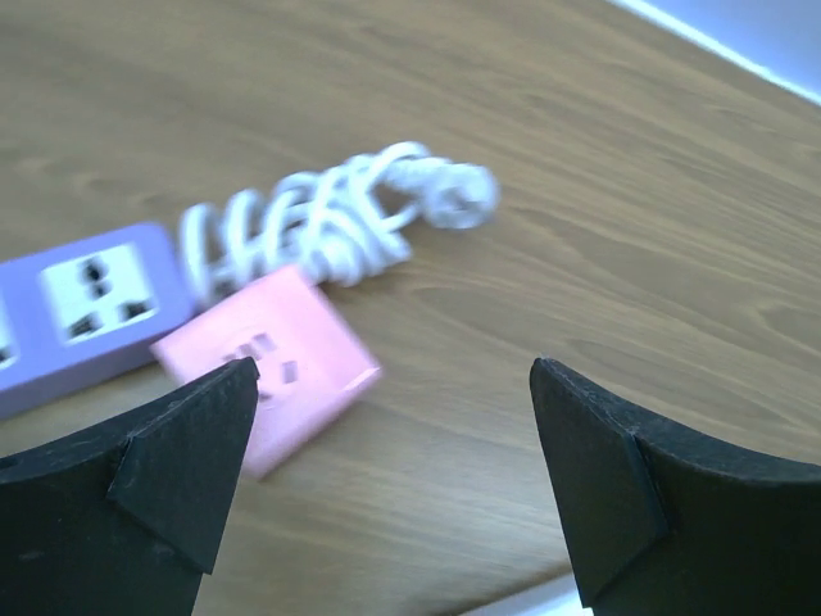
Operator: If the pink cube socket and the purple power strip were packed in a box in reverse order from how the photo shows them, which side would the purple power strip be on, left or right?
Robot: right
Operator: If an object at the centre and the pink cube socket were listed from left to right, would the pink cube socket be listed after or before the centre object?
Robot: before
Operator: If each half of the frame held a separate inventory, which half's inventory, left or right, would contain the purple power strip?
Robot: left
